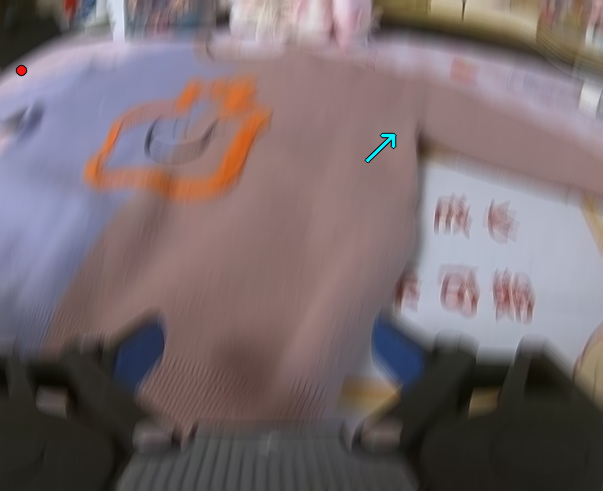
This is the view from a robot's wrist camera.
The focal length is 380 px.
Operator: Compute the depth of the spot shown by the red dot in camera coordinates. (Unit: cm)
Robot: approximately 50.1 cm
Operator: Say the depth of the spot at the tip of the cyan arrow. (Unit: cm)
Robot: approximately 29.3 cm
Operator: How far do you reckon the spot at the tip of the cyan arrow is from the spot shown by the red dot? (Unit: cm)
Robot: approximately 64.0 cm
